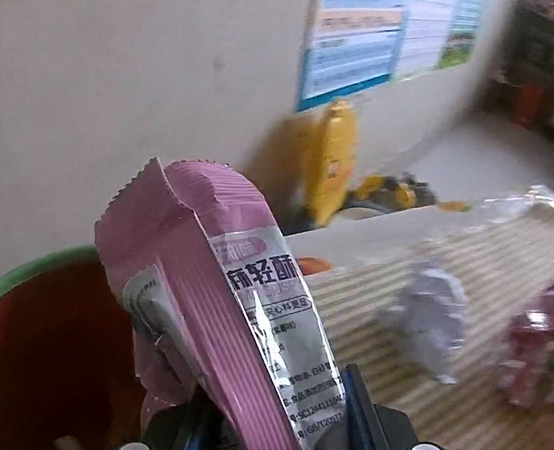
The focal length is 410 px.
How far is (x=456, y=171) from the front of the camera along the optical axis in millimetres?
1485

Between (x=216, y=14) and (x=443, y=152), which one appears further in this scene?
(x=443, y=152)

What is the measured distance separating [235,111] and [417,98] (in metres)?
0.812

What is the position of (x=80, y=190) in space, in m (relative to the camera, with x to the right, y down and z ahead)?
(-0.228, -0.045, 0.441)

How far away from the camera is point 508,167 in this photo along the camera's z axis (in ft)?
5.333

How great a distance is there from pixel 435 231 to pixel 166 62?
0.360 m

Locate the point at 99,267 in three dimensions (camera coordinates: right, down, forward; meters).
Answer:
(-0.139, 0.030, 0.300)

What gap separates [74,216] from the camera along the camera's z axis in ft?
1.473

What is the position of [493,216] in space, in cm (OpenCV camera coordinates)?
(26.6, -1.7, 45.8)

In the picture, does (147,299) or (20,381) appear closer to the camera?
(147,299)

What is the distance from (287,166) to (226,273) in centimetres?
69.9

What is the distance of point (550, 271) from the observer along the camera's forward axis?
395 millimetres

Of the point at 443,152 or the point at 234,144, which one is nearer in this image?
the point at 234,144

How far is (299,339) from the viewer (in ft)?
0.332

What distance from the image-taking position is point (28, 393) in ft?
0.988

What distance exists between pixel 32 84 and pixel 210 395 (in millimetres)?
371

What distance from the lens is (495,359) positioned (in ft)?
0.966

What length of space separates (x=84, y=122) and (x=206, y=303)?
38.2 cm

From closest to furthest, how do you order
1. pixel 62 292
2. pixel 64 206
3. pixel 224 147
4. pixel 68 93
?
pixel 62 292 → pixel 68 93 → pixel 64 206 → pixel 224 147

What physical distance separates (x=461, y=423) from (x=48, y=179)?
1.484 ft

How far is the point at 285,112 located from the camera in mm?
699

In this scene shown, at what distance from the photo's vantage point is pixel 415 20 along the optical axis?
35.69 inches

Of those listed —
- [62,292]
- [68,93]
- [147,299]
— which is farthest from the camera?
[68,93]
